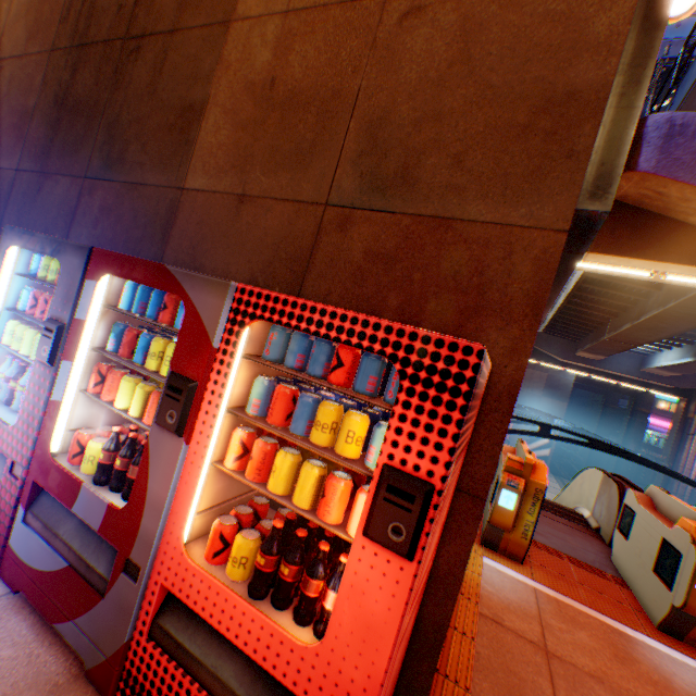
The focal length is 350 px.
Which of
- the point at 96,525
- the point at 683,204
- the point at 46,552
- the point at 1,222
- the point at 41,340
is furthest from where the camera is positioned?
the point at 683,204

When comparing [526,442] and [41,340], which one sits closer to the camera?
[41,340]

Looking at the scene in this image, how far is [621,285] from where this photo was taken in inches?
755

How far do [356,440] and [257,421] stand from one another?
49 cm

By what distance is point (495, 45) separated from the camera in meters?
2.10

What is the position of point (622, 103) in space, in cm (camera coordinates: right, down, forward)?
(163, -145, 206)

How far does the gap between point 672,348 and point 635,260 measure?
25884mm

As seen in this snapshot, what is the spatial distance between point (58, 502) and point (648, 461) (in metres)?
22.4

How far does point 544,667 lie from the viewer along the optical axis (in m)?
2.62

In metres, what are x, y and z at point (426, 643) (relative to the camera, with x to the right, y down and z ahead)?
(0.43, 1.60, 1.88)

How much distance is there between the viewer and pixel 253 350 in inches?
68.4

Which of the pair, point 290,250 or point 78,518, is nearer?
point 78,518

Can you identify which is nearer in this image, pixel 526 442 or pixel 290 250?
pixel 290 250

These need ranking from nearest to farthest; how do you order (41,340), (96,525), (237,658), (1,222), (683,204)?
(237,658), (96,525), (41,340), (1,222), (683,204)

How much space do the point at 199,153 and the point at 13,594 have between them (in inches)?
131

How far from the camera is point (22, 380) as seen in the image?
2.51 metres

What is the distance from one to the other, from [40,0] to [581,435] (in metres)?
22.9

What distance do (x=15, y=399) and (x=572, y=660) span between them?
4.71 m

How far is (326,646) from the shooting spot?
1.25 meters

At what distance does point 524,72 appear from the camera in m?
2.02

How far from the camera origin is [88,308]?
201cm

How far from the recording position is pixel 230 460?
166 cm

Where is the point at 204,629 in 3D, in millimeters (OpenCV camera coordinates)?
(-626, 1231, 1523)
